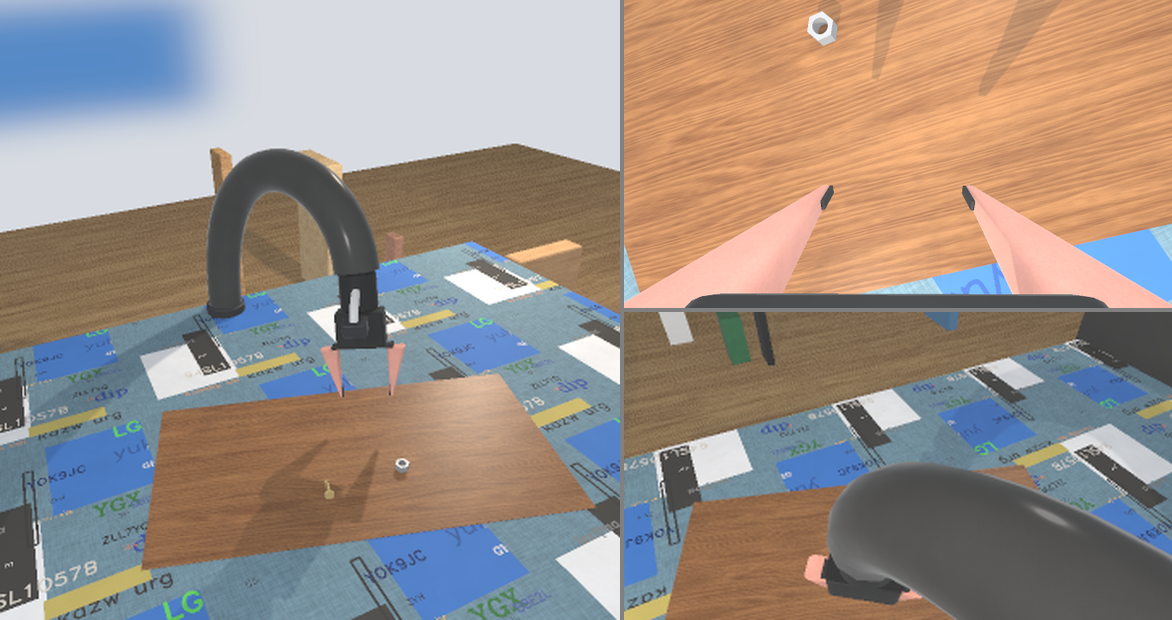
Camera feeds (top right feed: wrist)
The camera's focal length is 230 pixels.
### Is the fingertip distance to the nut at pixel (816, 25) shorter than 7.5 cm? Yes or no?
no

